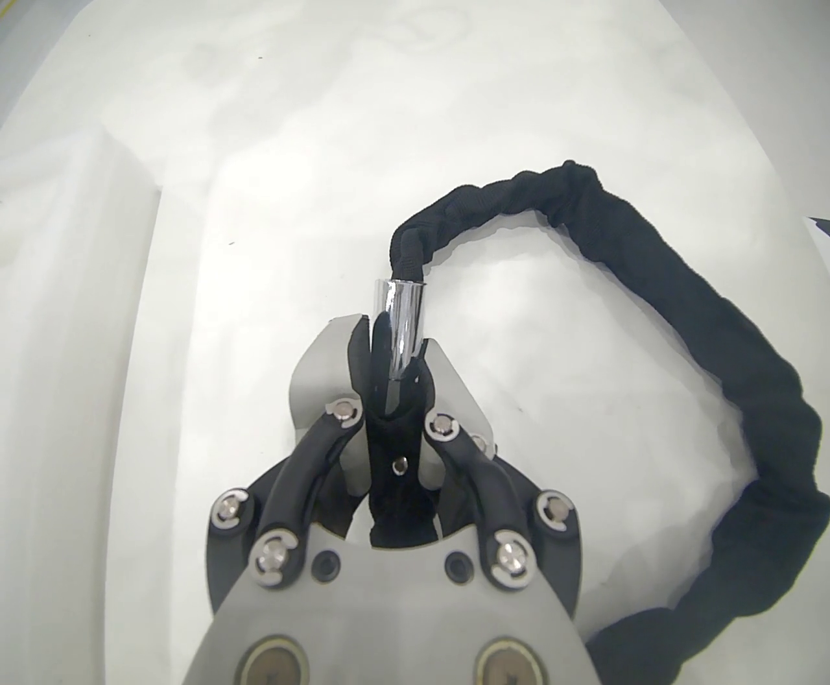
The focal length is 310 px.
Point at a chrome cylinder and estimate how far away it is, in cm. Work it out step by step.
Pixel: (399, 300)
Endpoints: (394, 409), (399, 280)
Span in the image = sqrt((399 - 394)^2 + (409 - 280)^2) = 129 px
True span: about 5.0 cm
Depth = focal length * true span / span in the image = 310 * 5.0 / 129 = 12.0 cm
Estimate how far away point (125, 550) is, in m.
0.124
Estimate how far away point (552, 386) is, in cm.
13.6
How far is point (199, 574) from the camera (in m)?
0.119
